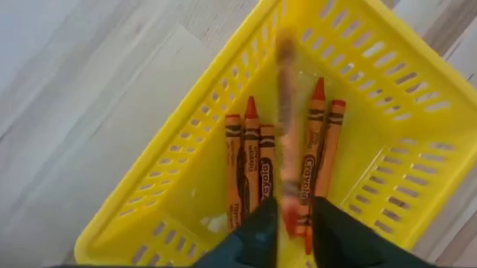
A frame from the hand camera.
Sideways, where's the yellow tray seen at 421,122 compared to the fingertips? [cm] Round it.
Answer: Right: 7 cm.
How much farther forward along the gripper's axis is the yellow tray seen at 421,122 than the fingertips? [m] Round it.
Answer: ~0.05 m.
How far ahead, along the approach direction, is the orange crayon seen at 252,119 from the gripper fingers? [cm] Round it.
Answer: ~6 cm.
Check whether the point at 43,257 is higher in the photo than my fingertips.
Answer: No.
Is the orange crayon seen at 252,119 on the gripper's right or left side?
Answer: Left.
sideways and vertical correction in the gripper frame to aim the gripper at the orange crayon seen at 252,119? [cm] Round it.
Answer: Left: 2 cm and up: 2 cm.
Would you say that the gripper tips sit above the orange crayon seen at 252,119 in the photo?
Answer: No.
